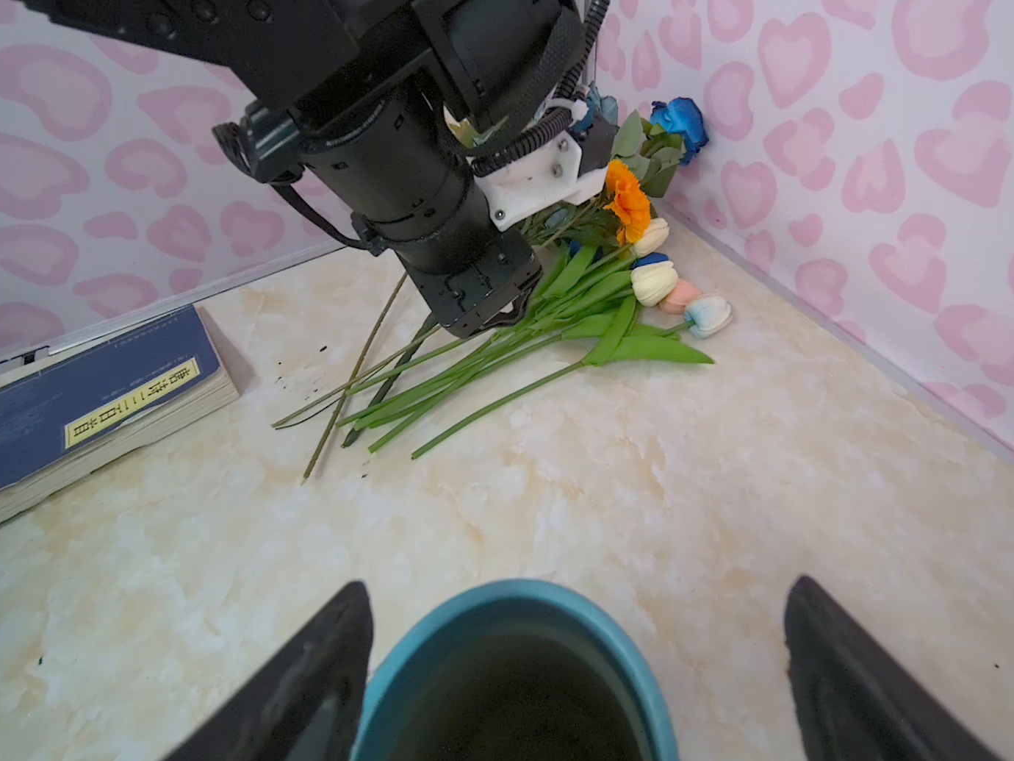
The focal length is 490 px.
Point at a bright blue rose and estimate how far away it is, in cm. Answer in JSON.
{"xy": [675, 116], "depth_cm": 52.2}
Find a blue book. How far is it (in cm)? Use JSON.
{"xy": [14, 444], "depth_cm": 36.1}
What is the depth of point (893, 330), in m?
0.47
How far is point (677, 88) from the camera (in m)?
0.57
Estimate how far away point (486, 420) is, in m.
0.40
